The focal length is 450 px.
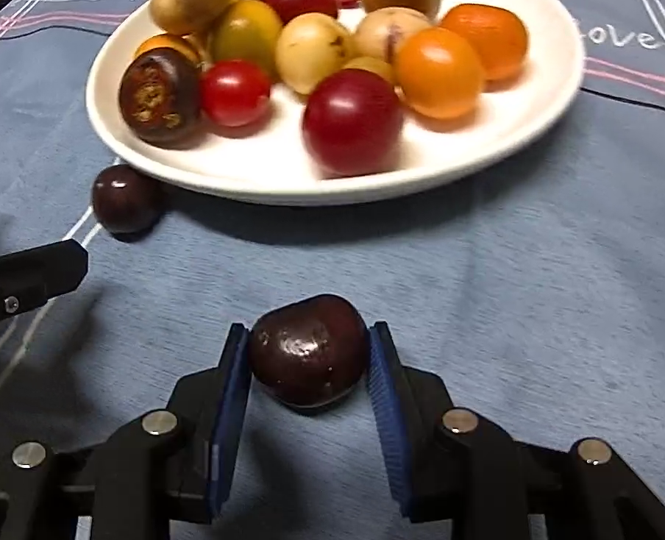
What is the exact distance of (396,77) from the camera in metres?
0.176

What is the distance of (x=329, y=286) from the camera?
153 mm

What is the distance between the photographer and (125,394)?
0.138 meters

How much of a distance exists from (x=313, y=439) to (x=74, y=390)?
8.7 centimetres

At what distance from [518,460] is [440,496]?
0.59 inches

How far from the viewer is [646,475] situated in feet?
0.340

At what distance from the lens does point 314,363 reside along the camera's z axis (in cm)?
10.9

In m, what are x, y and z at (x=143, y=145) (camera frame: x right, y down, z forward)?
(-0.082, -0.053, 0.180)

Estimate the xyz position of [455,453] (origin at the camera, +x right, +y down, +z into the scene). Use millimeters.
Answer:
(22, 33, 75)

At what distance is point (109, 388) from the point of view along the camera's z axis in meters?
0.139

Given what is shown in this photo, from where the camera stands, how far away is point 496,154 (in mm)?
137

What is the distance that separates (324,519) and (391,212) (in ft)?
0.356

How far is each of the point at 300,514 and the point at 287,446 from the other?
0.021 meters

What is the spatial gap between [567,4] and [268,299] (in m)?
0.288

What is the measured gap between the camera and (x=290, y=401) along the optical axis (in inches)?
4.51

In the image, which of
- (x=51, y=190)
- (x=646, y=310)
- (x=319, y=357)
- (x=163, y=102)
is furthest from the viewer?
(x=51, y=190)

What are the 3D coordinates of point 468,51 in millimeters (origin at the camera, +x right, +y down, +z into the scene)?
(56, -86, 161)

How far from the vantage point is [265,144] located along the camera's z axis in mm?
189

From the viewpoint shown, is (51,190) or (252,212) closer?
(252,212)

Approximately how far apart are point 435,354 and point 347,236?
54 millimetres

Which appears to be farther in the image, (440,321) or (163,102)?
(163,102)

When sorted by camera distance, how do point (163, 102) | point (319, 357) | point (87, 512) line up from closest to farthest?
1. point (87, 512)
2. point (319, 357)
3. point (163, 102)

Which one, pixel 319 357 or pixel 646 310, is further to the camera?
pixel 646 310
